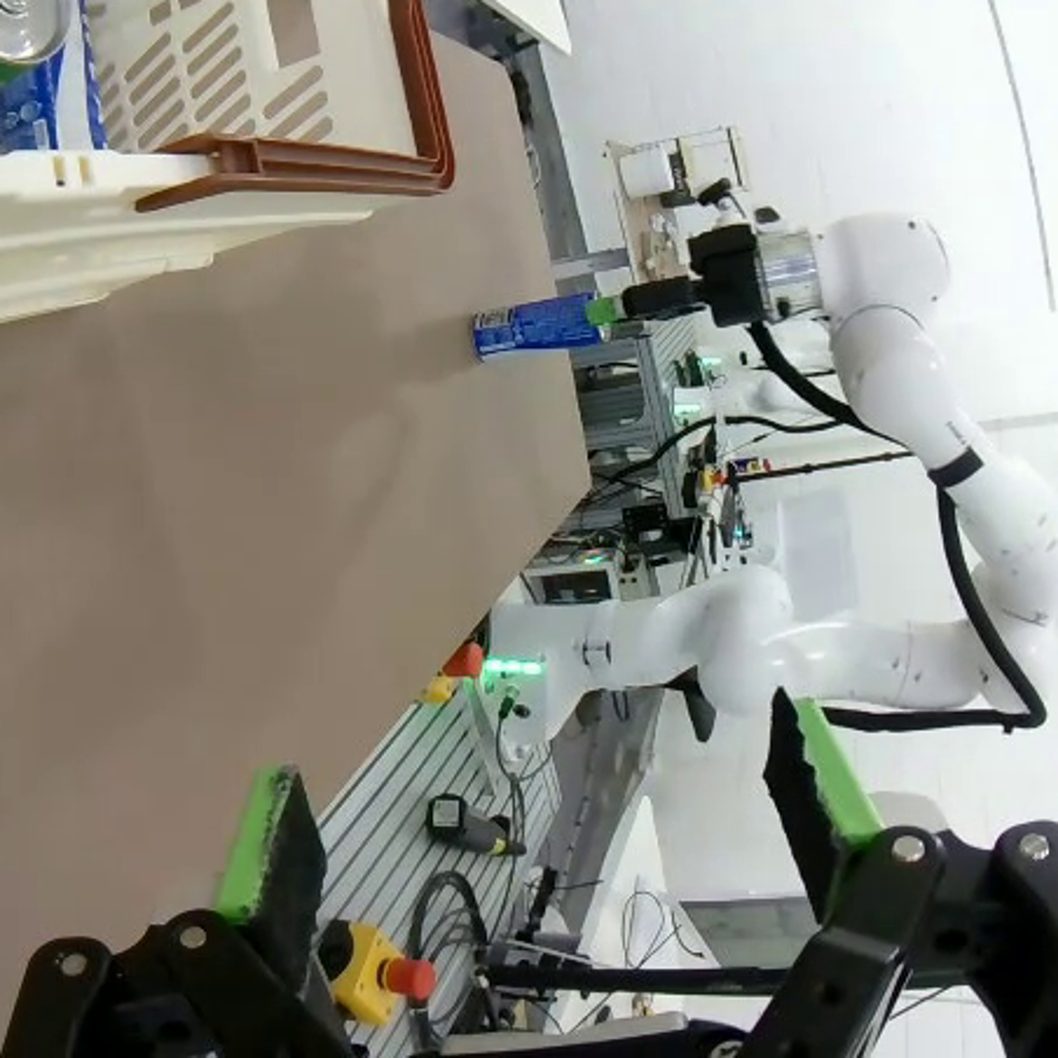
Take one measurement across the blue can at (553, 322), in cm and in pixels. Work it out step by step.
Real span ≈ 14.6 cm
Edges: (474, 334), (616, 314)
Span in pixels = sqrt((616 - 474)^2 + (334 - 314)^2) = 143 px
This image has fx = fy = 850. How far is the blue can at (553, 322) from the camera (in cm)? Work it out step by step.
Depth = focal length * real span / span in pixels = 850 * 14.6 / 143 = 86.8 cm
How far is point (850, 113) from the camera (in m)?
3.82
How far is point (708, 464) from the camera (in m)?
3.04
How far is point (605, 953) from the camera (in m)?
1.16
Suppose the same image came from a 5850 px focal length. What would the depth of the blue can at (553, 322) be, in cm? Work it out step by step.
Depth = focal length * real span / span in pixels = 5850 * 14.6 / 143 = 597.3 cm
